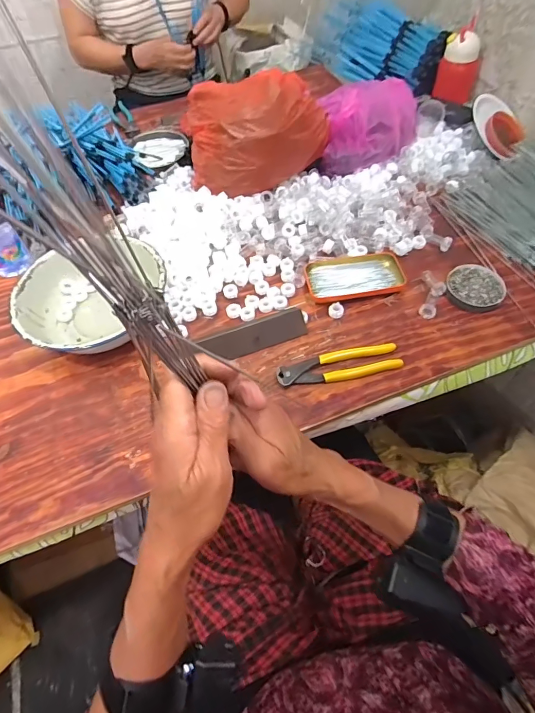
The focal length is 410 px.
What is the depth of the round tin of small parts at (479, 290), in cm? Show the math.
Edges: (445, 289), (506, 289)
Physical size across the line of sight ≈ 9.1 cm
Size in the image = 506 - 445 = 61 px
Distance from the camera = focal length · physical size / size in the image = 410 · 9.1 / 61 = 61.2 cm
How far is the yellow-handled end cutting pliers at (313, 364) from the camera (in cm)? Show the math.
Edges: (277, 381), (403, 362)
Physical size across the line of sight ≈ 17.2 cm
Size in the image = √((403 - 277)² + (381 - 362)²) = 127 px
Distance from the camera = focal length · physical size / size in the image = 410 · 17.2 / 127 = 55.5 cm
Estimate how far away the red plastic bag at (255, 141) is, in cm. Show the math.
Edges: (183, 130), (329, 130)
Physical size across the line of sight ≈ 24.8 cm
Size in the image = 329 - 183 = 146 px
Distance from the camera = focal length · physical size / size in the image = 410 · 24.8 / 146 = 69.6 cm
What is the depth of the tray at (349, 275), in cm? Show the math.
Edges: (306, 284), (401, 270)
Physical size across the line of sight ≈ 15.0 cm
Size in the image = √((401 - 306)² + (284 - 270)²) = 96 px
Distance from the camera = focal length · physical size / size in the image = 410 · 15.0 / 96 = 64.1 cm
